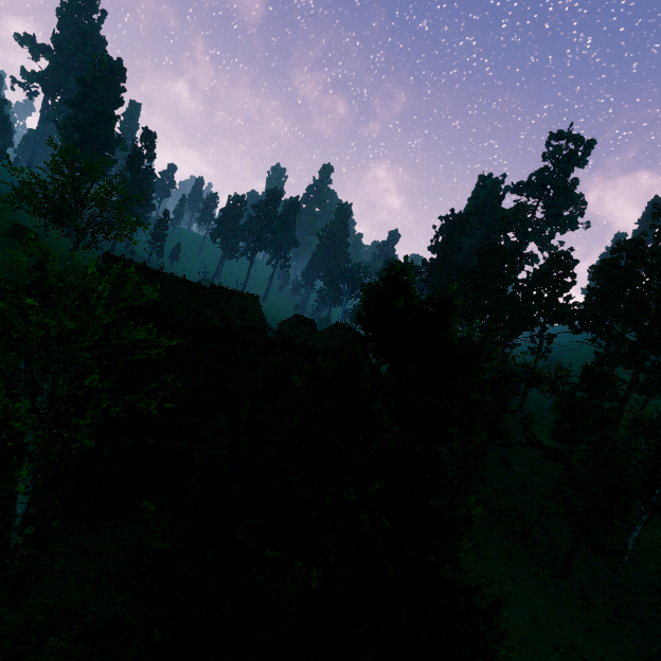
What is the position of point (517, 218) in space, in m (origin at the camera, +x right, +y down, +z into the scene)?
(37.73, -22.50, 68.14)

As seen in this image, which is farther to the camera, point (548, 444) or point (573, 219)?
point (573, 219)

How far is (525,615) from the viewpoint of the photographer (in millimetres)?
16743

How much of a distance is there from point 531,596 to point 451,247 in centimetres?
6616

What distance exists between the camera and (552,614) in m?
17.5

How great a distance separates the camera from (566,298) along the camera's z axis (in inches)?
2361

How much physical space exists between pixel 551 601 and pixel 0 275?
58.0 meters

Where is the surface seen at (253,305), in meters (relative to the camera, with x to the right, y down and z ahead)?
(-14.29, -4.69, 63.66)

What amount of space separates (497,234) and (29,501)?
8278 cm

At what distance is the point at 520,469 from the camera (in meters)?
39.8

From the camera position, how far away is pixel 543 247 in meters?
77.1

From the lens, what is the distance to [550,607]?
17980 millimetres

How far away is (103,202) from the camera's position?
3516 centimetres

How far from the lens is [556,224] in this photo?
71.8 m

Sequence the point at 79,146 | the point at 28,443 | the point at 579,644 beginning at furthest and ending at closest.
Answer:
the point at 79,146, the point at 579,644, the point at 28,443

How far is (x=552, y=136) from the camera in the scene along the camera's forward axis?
74.0 m

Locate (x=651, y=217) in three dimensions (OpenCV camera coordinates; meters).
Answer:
(50.69, -17.77, 53.20)

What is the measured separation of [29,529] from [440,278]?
7337cm

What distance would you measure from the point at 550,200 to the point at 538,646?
88.9m

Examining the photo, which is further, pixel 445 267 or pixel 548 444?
pixel 445 267

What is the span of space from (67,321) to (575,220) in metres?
87.0

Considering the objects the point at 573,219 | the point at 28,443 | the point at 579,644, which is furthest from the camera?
the point at 573,219

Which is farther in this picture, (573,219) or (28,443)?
(573,219)
